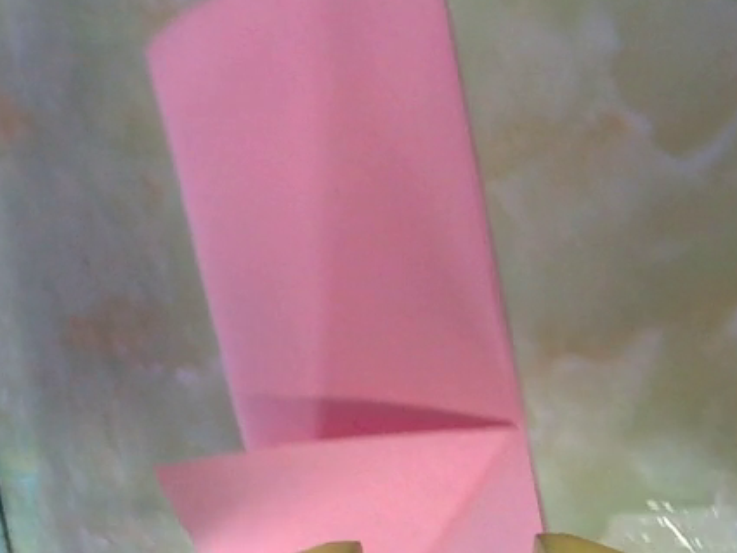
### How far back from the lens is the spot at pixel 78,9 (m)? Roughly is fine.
That's 0.22 m.

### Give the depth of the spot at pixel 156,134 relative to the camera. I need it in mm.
The camera is 202 mm from the spot at pixel 156,134.

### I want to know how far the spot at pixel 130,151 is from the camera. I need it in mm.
Estimated at 216 mm.

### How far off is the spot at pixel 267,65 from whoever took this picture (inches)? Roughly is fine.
About 6 in from the camera.

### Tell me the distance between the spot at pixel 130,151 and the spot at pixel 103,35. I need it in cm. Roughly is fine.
My estimate is 4 cm.

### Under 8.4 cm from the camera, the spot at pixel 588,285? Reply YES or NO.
NO

